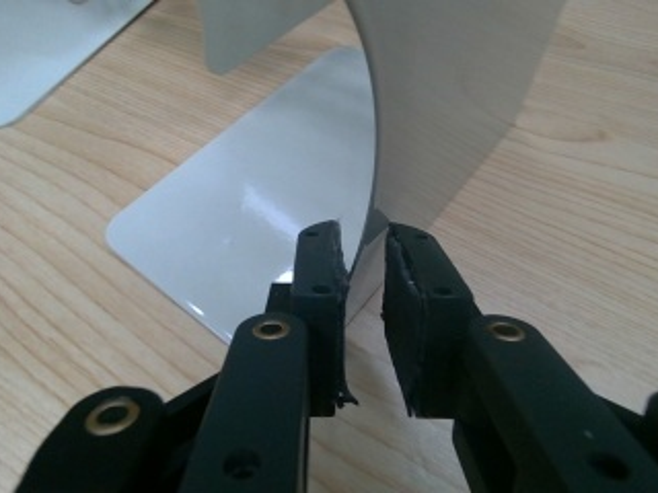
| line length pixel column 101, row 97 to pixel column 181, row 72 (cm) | 4 |
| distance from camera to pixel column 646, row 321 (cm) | 13 |
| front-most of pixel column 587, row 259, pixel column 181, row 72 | pixel column 587, row 259 |
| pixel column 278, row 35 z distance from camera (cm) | 21 |
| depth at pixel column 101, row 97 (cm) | 19 |
